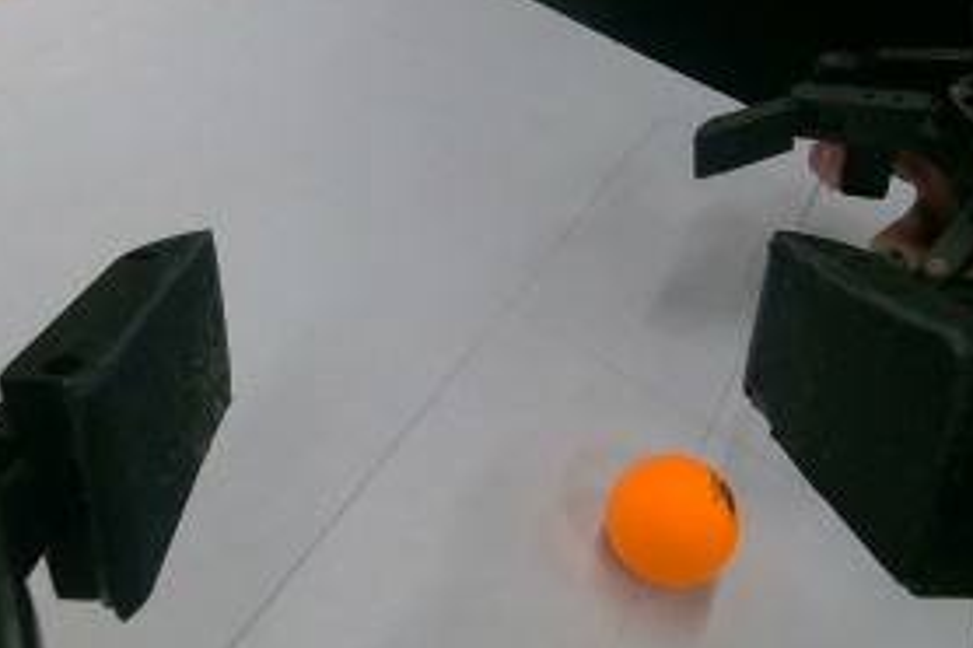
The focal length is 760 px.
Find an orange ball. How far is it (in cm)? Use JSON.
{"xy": [670, 509], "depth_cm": 22.3}
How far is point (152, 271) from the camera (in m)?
0.094
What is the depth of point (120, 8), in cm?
38.7
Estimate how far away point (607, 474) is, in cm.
27.1
